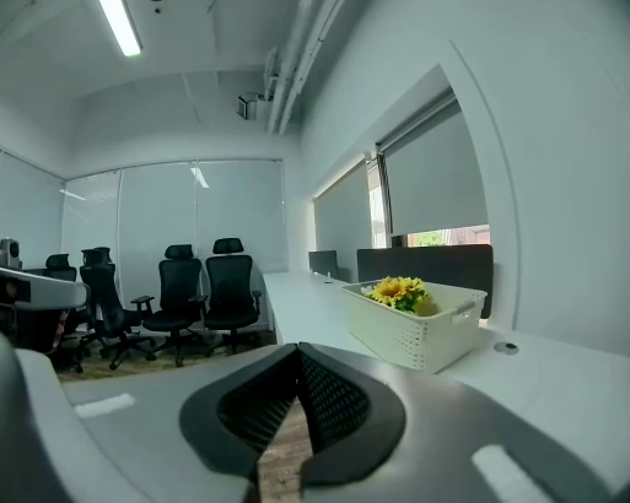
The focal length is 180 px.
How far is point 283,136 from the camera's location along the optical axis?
244.9 cm

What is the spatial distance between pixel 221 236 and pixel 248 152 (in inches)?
47.77

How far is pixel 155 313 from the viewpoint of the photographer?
1463 mm

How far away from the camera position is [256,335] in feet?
6.628

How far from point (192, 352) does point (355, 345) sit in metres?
1.971

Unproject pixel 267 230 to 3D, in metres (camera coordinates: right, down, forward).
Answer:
(-0.630, -0.285, 2.377)

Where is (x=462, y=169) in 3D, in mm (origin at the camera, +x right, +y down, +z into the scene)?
(694, -381, 709)

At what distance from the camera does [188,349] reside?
164.0cm

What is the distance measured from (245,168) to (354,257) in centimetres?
187.5

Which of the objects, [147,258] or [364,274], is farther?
[147,258]

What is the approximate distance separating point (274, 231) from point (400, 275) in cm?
188.6

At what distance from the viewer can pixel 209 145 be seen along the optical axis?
2110mm

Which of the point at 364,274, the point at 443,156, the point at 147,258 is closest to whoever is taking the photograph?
the point at 443,156

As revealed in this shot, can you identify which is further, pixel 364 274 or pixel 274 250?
pixel 274 250

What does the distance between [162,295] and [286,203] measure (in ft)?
6.258

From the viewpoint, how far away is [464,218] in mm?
735

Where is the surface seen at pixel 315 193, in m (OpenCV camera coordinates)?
(0.004, -0.728, 2.252)

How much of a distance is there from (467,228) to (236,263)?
2.012m

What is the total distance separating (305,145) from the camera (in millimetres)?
2324

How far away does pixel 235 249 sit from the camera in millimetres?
1979

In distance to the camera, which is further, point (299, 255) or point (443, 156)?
point (299, 255)

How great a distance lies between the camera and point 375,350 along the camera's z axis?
1.371 ft

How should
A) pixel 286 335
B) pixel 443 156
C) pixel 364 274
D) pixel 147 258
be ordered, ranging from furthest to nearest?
pixel 147 258
pixel 364 274
pixel 443 156
pixel 286 335
